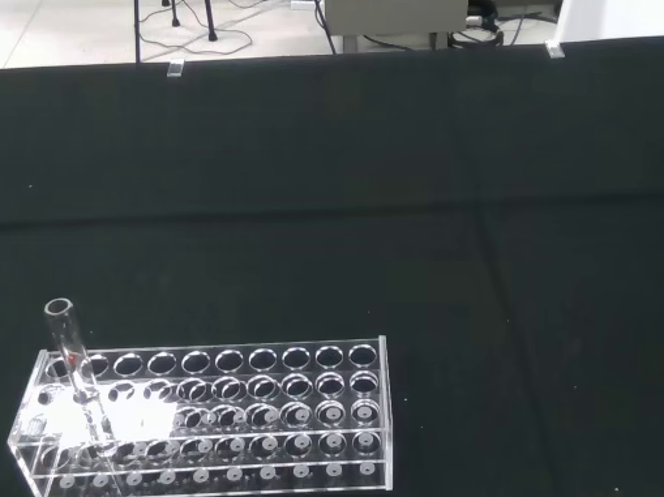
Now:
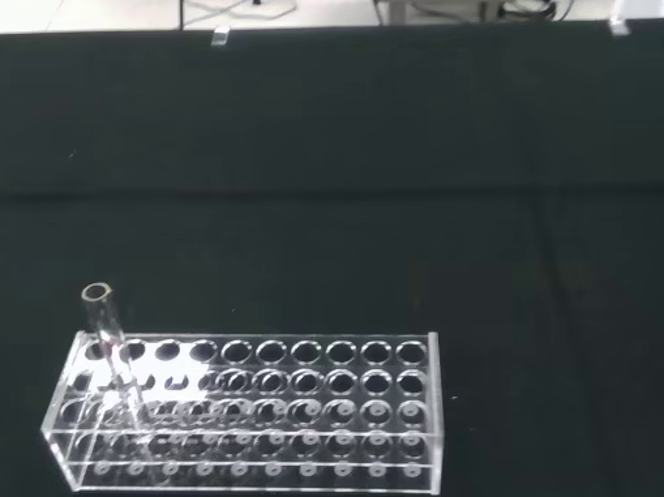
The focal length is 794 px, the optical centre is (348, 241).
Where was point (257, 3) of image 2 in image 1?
[213, 39]
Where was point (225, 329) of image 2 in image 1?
[184, 342]
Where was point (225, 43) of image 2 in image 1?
[180, 74]
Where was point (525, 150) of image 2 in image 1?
[469, 167]
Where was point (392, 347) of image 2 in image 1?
[343, 351]
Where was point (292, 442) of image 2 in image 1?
[252, 447]
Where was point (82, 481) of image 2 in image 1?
[48, 495]
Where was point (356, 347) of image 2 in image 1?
[310, 353]
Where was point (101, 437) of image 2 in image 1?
[65, 451]
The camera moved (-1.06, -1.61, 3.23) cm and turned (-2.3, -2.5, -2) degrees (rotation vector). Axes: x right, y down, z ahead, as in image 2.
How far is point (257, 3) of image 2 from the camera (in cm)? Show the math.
In image 1: (213, 39)
Lens distortion: small
Without the rotation = (213, 39) rotated by (2.3, 2.5, 2) degrees = (255, 2)
Shift in x = 255 - 257 = -2 px, too small to triangulate
Estimated depth ≈ 250.1 cm
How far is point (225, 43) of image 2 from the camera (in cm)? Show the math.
In image 1: (180, 74)
Lens distortion: small
Without the rotation = (180, 74) rotated by (2.3, 2.5, 2) degrees = (221, 37)
Shift in y = 37 - 43 = -6 px, too small to triangulate
Estimated depth ≈ 100.3 cm
